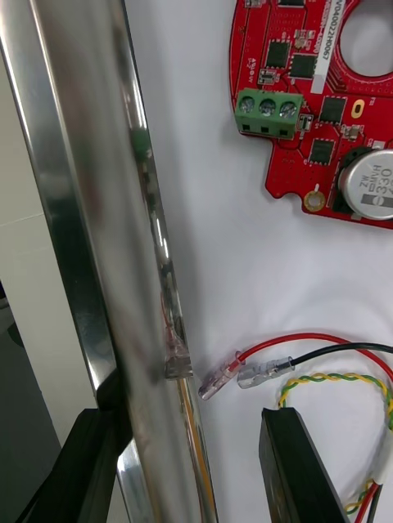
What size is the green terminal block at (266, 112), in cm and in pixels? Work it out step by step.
True span ≈ 1.5 cm
Edge pixels: (236, 108), (298, 117)
Span in pixels = √((298 − 236)² + (117 − 108)²) = 63 px
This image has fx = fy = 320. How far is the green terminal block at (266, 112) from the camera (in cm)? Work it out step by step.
Depth = focal length × true span ÷ span in pixels = 320 × 1.5 ÷ 63 = 7.6 cm
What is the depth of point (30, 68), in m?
0.074
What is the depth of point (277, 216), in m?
0.104
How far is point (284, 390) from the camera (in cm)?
12.4
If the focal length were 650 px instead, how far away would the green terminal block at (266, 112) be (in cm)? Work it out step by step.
Depth = focal length × true span ÷ span in pixels = 650 × 1.5 ÷ 63 = 15.5 cm
